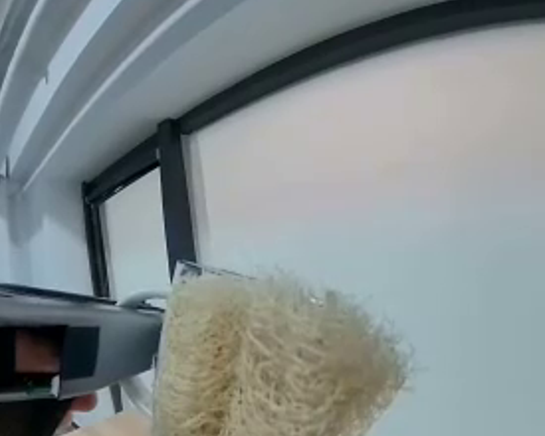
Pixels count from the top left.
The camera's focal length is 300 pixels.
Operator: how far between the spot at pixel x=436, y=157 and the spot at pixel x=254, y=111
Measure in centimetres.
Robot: Approximately 64.7 centimetres
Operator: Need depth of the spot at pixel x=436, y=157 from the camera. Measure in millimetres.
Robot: Approximately 807 millimetres
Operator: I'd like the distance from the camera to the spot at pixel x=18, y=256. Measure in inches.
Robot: Approximately 71.9 inches
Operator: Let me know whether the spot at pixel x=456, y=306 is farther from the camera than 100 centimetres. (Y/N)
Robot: N
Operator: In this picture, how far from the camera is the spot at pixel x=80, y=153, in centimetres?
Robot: Approximately 141.3 centimetres
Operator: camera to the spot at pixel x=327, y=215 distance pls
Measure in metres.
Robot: Approximately 0.968 metres
